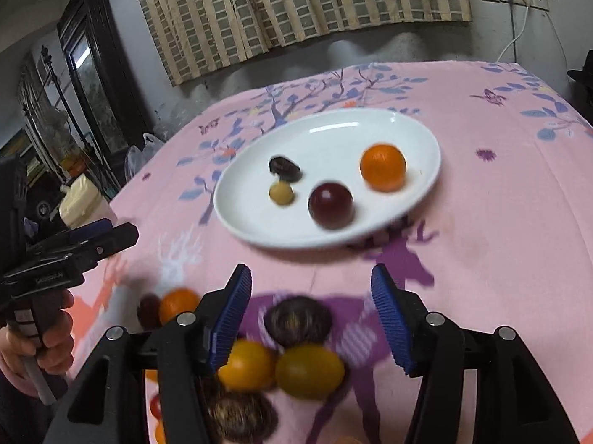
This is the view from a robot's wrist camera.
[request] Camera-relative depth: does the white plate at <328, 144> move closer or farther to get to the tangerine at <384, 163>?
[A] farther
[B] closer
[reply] [B] closer
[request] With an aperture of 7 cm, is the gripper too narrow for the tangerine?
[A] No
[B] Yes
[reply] [A] No
